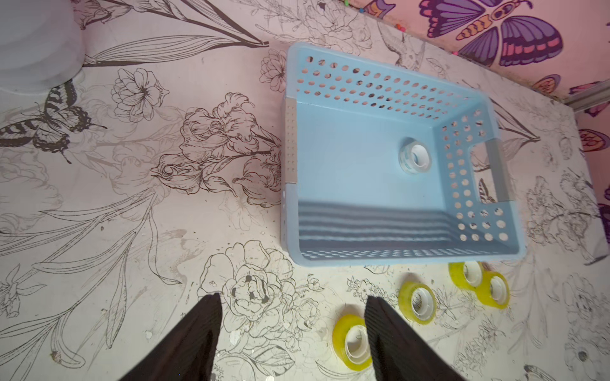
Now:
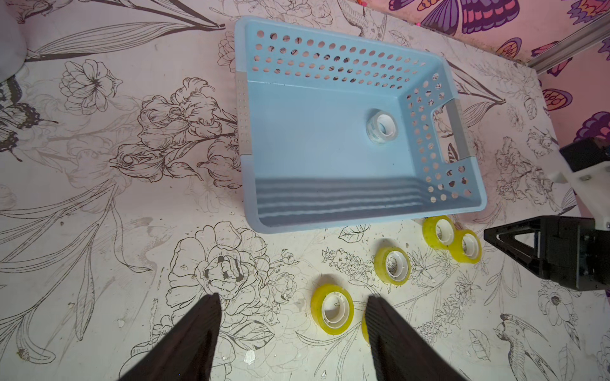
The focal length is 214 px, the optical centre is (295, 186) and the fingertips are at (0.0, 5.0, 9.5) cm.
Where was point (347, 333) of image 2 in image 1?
[368, 369]
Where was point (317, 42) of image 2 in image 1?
[363, 71]
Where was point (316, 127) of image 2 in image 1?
[350, 152]
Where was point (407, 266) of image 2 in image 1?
[432, 305]
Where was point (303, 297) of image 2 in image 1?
[326, 326]
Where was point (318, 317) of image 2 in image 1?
[340, 349]
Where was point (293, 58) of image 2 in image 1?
[336, 84]
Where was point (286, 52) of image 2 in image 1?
[331, 78]
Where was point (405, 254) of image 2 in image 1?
[431, 292]
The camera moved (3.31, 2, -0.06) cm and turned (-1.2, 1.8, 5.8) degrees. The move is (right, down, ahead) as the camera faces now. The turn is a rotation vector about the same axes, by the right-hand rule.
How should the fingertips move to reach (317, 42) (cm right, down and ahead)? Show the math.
Match in image 1: (363, 71)
Lens distortion: small
Without the rotation = (363, 71) rotated by (1.2, -1.8, -5.8) degrees = (344, 60)
Disparity in x = 344 - 317 = 27 px
Pixels from centre = 344 - 295 = 49 px
Depth = (focal length * move right - pixels from centre * move ahead) / disparity = (214 * 3.31 - 49 * (-0.06)) / 27 = (708.34 - (-2.94)) / 27 = 711.28 / 27 = 26.3 cm
Right of the camera ≈ 2.8 cm
Down from the camera ≈ -16.7 cm
From the fingertips = (right, down, depth) - fingertips = (2.8, -16.7, 26.3) - (0.0, 5.0, 9.5) = (2.8, -21.7, 16.8) cm
If I closed now, would that point be between the fingertips? no
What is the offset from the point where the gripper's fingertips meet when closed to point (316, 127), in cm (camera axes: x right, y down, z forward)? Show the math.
Match in image 1: (350, 152)
Lens distortion: small
Without the rotation = (350, 152) rotated by (1.2, -1.8, -5.8) degrees = (339, 143)
Disparity in x = 339 - 316 = 23 px
Pixels from centre = 339 - 295 = 44 px
Depth = (focal length * move right - pixels from centre * move ahead) / disparity = (214 * 3.31 - 44 * (-0.06)) / 23 = (708.34 - (-2.64)) / 23 = 710.98 / 23 = 30.9 cm
Right of the camera ≈ 3.1 cm
Down from the camera ≈ -8.0 cm
From the fingertips = (right, down, depth) - fingertips = (3.1, -8.0, 30.9) - (0.0, 5.0, 9.5) = (3.1, -13.0, 21.4) cm
If I closed now, would that point be between the fingertips? no
